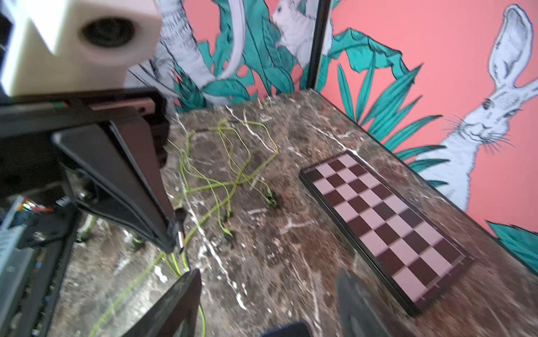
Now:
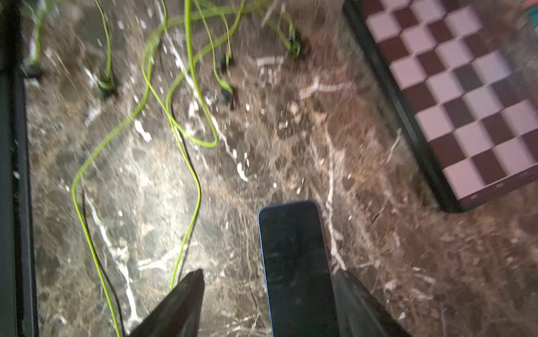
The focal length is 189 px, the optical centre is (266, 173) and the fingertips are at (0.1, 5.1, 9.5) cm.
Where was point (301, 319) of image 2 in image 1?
out of view
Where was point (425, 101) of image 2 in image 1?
[362, 228]
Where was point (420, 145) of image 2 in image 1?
[370, 260]
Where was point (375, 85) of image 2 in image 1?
[330, 220]
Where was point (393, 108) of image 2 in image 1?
[345, 235]
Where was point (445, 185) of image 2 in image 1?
[399, 291]
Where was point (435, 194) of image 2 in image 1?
[397, 301]
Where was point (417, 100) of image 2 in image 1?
[357, 228]
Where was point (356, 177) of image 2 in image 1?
[334, 294]
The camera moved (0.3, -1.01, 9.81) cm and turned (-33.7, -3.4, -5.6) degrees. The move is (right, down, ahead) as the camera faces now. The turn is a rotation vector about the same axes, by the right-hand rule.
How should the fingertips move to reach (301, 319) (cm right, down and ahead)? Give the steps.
Match in image 1: out of view, so can't triangulate
Depth by eye ≈ 20.2 cm
Right of the camera ≈ 3.7 cm
Down from the camera ≈ 14.6 cm
Offset = (right, down, depth) - fingertips = (3.7, 14.6, 20.2) - (0.1, 5.1, 9.5) = (3.6, 9.5, 10.7) cm
Would the fingertips close on that exact spot? no
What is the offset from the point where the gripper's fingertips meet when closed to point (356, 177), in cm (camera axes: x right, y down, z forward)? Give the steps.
Match in image 1: (334, 294)
Lens distortion: small, but non-square pixels can throw off triangulation
Depth by eye ≈ 23.0 cm
Right of the camera = (x - centre x) * depth / focal length = (356 - 266) * 23.0 / 189 = 11.0 cm
Down from the camera = (y - centre y) * depth / focal length = (177 - 173) * 23.0 / 189 = 0.5 cm
Offset = (right, down, depth) - fingertips = (11.0, 0.5, 23.0) - (0.1, 5.1, 9.5) = (10.9, -4.6, 13.5) cm
Would the fingertips close on that exact spot? no
